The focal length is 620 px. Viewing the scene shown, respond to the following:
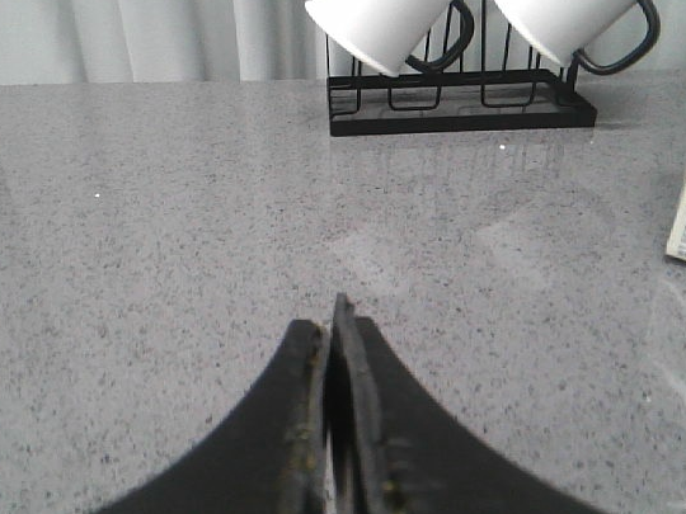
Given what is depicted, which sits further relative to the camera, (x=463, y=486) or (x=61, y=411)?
(x=61, y=411)

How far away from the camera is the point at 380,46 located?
1.528 feet

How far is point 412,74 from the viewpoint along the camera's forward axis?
643 millimetres

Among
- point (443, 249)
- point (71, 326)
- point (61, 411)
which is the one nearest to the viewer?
point (61, 411)

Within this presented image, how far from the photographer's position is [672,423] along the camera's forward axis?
26.5cm

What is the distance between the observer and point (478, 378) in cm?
28.7

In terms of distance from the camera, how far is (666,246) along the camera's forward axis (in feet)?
1.195

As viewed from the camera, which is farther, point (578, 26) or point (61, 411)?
point (578, 26)

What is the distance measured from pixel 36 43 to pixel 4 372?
1.586 feet

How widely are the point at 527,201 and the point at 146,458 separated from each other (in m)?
0.296

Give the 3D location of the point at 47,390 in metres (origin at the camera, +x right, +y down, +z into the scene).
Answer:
(-0.132, 0.060, 0.284)

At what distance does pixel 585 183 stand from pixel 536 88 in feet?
0.647

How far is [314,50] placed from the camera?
665 mm

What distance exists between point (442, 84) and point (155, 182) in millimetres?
309

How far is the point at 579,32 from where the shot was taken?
0.477 m

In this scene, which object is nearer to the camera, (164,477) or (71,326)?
(164,477)

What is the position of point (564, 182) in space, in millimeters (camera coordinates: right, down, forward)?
(159, -54, 454)

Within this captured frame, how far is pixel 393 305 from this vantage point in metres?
0.333

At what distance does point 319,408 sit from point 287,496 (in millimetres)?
24

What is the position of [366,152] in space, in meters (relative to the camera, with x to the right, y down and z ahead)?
(0.019, -0.085, 0.507)

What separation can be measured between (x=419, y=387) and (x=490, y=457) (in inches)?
0.77

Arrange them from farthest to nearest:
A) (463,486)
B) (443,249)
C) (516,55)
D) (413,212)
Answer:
(516,55), (413,212), (443,249), (463,486)

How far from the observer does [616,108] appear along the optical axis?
1.915 ft
